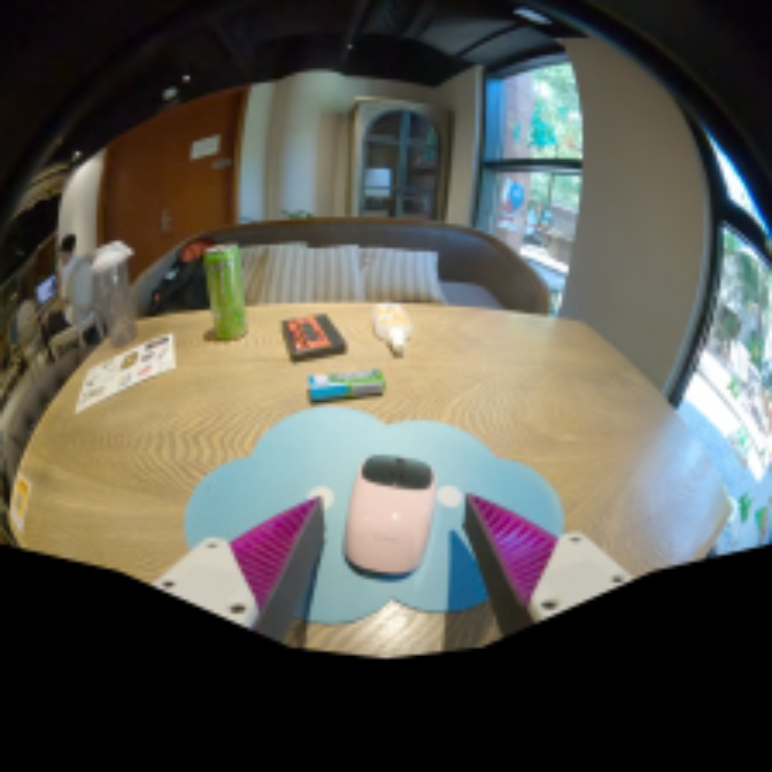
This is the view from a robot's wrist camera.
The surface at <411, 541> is 0.030 m above the table.
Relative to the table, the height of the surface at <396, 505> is 0.038 m.
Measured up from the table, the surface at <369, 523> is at 0.035 m.
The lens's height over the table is 0.209 m.
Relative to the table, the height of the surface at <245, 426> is 0.000 m.
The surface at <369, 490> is 0.038 m above the table.
